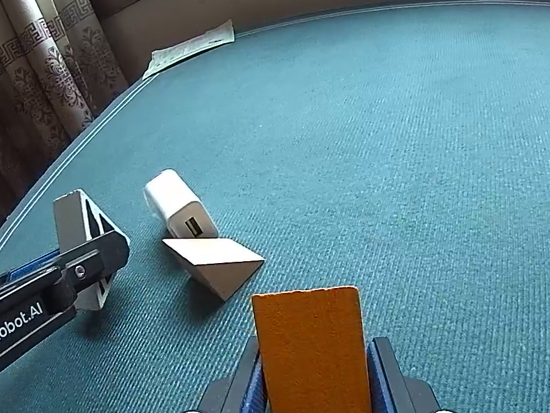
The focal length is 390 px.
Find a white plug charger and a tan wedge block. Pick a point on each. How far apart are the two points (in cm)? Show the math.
White plug charger: pixel (180, 215), depth ≈ 17.5 cm
Tan wedge block: pixel (217, 262), depth ≈ 15.8 cm
Offset in the image plane ≈ 3.2 cm
Depth offset = 17.5 - 15.8 = 1.7 cm
Straight-line distance = √(offset in the image plane² + depth offset²) = √(3.2² + 1.7²) = 3.6 cm
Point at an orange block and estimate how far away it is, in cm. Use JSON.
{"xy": [315, 380], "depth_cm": 10.3}
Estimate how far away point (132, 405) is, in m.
0.140
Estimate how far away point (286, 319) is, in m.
0.103
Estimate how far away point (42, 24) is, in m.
0.491
